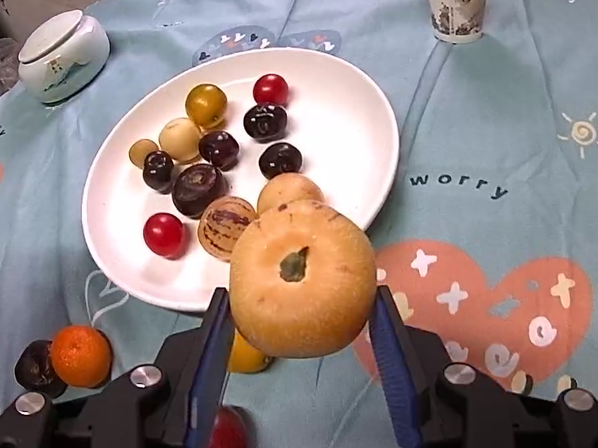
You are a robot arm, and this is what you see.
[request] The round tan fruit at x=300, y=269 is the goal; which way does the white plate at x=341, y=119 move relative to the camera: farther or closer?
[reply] closer
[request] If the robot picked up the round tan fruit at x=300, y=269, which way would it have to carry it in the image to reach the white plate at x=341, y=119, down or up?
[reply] up
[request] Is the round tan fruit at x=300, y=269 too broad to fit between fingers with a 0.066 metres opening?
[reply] no
